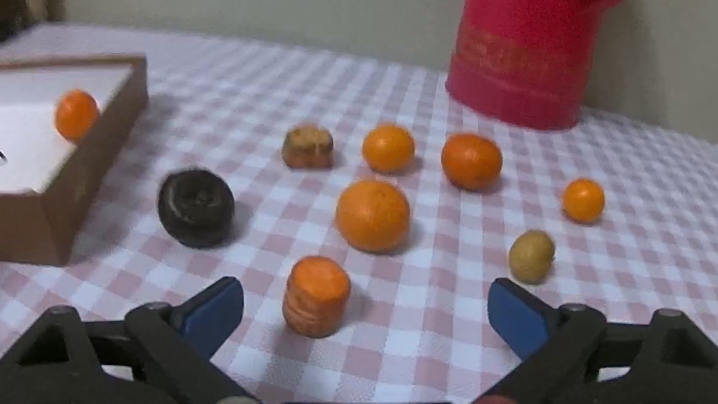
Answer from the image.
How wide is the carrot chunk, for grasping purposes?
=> 27 mm
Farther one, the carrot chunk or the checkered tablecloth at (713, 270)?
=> the checkered tablecloth
